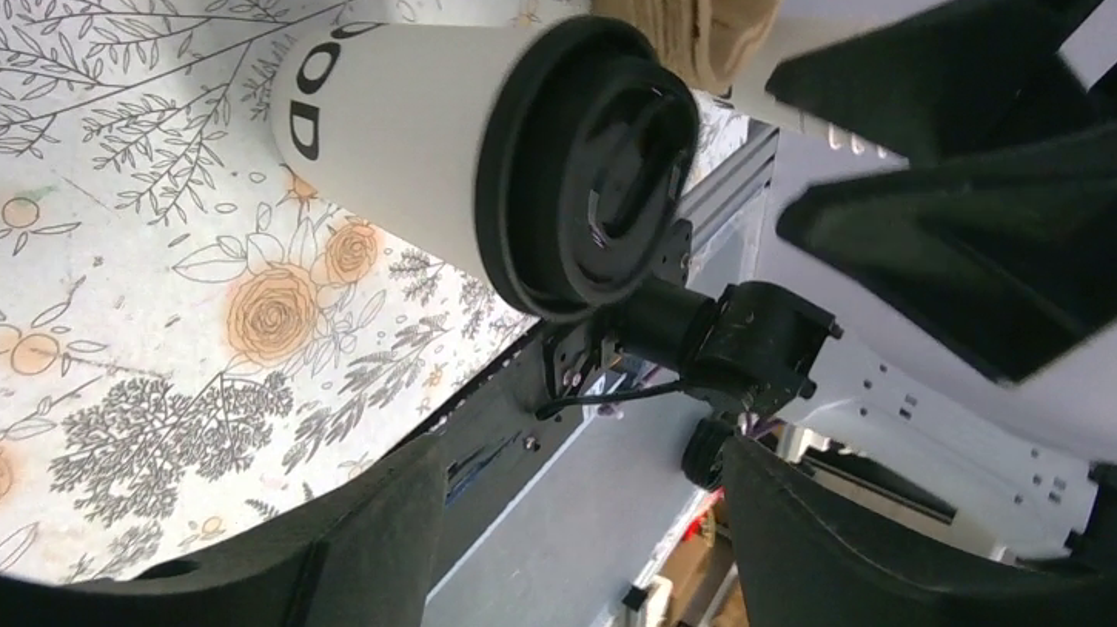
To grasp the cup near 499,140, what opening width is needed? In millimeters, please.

70 mm

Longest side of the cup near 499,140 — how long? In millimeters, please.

129 mm

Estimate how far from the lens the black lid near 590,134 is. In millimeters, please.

173 mm

